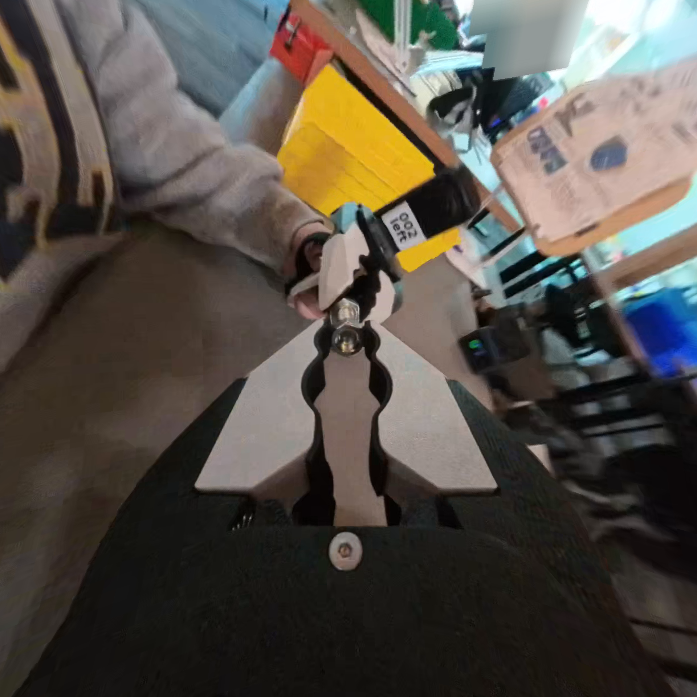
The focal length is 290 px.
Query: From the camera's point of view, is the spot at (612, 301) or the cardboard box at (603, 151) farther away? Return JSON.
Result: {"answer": "spot at (612, 301)"}
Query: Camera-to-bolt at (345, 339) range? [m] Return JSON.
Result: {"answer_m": 0.132}
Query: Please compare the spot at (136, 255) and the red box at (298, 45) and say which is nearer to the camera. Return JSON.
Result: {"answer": "spot at (136, 255)"}
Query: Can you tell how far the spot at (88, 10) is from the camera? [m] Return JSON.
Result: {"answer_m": 0.180}
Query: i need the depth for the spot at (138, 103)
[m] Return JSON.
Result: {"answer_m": 0.219}
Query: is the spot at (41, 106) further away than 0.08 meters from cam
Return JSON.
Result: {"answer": true}
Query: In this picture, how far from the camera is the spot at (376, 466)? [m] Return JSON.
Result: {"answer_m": 0.076}
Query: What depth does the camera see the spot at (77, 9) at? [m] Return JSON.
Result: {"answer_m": 0.176}
